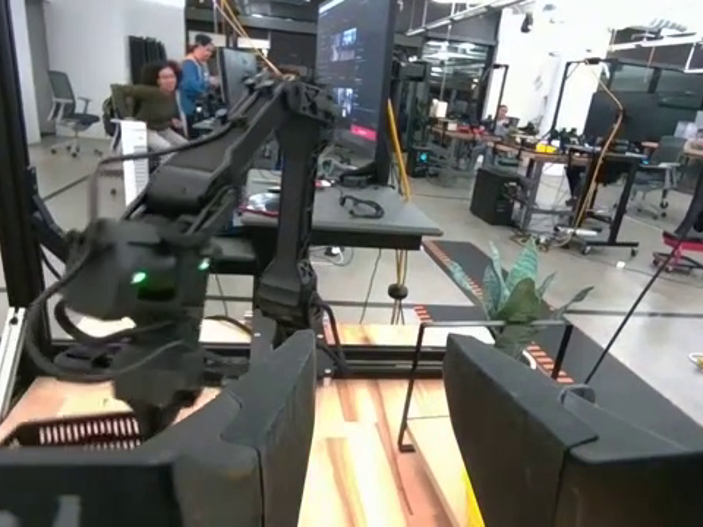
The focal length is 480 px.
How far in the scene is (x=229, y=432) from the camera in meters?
0.060

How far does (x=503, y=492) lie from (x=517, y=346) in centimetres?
62.3

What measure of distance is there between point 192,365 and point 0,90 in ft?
1.276

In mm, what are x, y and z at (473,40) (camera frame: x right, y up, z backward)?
(1273, 2328, -4950)

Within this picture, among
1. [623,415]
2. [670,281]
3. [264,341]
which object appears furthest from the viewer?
[670,281]

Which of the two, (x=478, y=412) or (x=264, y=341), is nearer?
(x=478, y=412)

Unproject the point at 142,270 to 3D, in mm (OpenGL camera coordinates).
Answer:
(-167, -5, -373)

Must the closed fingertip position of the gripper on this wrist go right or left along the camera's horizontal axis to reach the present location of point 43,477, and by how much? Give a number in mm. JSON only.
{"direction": "left", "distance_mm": 30}

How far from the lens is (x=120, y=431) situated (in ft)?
1.642

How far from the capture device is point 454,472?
21.74 inches

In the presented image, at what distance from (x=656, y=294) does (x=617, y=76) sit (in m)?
2.533

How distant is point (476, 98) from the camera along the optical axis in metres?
5.041

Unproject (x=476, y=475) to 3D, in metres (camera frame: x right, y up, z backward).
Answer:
(0.024, -0.040, -0.089)

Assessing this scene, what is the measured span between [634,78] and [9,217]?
18.081 ft

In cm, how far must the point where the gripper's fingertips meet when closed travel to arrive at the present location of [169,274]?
33.3

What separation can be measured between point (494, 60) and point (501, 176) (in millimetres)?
1444

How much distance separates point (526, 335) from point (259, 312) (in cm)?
38.8

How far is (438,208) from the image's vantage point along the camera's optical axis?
16.038 ft

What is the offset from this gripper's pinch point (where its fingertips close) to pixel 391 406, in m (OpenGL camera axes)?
(0.050, -0.188, -0.576)

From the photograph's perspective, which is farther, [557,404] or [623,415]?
[623,415]

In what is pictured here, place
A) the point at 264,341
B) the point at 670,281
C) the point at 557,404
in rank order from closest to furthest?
the point at 557,404
the point at 264,341
the point at 670,281

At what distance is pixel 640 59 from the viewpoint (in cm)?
463.9

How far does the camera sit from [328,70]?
1.250 metres

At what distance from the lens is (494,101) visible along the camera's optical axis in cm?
504.2

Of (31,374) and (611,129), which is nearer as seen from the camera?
(31,374)

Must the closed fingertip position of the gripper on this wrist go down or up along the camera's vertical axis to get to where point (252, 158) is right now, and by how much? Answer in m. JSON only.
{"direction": "up", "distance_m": 0.129}

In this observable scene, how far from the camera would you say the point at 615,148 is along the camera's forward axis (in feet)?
12.707
